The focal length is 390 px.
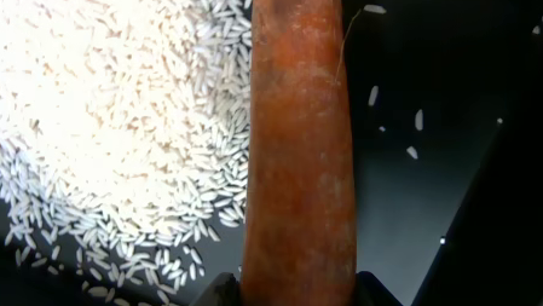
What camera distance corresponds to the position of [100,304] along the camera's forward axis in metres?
0.154

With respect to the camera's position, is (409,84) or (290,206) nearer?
(290,206)

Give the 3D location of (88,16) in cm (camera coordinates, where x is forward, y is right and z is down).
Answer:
(13.1, -6.0, -4.5)

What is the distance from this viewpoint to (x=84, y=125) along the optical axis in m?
0.139

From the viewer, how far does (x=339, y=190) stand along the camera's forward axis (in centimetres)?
8.6

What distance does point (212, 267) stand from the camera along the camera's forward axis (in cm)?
14.5

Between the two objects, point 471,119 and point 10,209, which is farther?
point 10,209

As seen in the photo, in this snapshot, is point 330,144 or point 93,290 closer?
point 330,144

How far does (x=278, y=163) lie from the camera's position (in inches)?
3.41

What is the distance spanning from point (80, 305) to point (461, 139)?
15.2cm

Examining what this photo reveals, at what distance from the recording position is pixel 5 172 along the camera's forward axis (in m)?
0.148

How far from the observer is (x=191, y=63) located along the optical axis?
0.426 ft

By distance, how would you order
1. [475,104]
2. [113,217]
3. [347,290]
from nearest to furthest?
[347,290], [475,104], [113,217]

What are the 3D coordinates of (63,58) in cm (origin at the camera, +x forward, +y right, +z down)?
(13.5, -7.0, -3.2)

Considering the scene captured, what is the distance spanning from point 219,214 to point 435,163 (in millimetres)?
76

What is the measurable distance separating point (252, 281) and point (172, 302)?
0.081 meters

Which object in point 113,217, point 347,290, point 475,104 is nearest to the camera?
point 347,290

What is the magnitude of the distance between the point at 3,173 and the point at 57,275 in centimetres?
4.4

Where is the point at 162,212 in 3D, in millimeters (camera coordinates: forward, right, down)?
(142, -39, 21)

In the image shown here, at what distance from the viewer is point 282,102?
0.090 meters

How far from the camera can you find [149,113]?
0.135 m

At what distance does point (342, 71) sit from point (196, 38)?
0.055 metres
